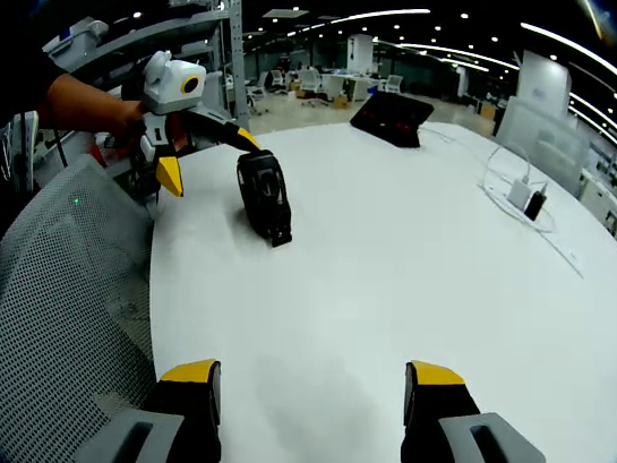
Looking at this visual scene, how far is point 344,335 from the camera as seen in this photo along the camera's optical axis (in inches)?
7.14

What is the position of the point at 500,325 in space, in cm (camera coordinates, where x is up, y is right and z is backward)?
(-9.2, 19.5, -17.0)

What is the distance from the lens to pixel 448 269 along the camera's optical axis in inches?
9.11

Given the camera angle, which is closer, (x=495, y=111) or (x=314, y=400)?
(x=314, y=400)

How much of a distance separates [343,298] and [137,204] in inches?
13.98

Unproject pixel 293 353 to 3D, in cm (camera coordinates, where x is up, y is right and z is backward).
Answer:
(-9.5, -1.2, -17.0)

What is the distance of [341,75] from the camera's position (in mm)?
3909

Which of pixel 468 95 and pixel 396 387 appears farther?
pixel 468 95

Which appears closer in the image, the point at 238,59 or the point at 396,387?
the point at 396,387

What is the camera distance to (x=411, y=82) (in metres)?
4.413

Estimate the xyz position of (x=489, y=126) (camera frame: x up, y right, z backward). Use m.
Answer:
(2.144, 3.531, -3.385)

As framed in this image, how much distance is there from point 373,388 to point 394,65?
19.947 ft

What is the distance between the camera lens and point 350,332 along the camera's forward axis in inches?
7.23

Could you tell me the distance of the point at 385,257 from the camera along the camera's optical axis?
0.814 ft

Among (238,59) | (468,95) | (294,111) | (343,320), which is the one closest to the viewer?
(343,320)

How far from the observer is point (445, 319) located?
0.608ft

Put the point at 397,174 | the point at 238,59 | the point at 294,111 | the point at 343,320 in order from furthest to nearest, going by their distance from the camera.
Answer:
the point at 294,111 → the point at 238,59 → the point at 397,174 → the point at 343,320

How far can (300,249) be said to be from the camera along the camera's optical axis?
0.852 ft

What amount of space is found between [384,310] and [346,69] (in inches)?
218.14

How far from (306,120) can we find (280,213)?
325.5 centimetres

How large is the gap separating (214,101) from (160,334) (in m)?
1.203

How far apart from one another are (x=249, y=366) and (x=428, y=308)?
16.6 centimetres

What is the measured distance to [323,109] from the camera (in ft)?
11.977
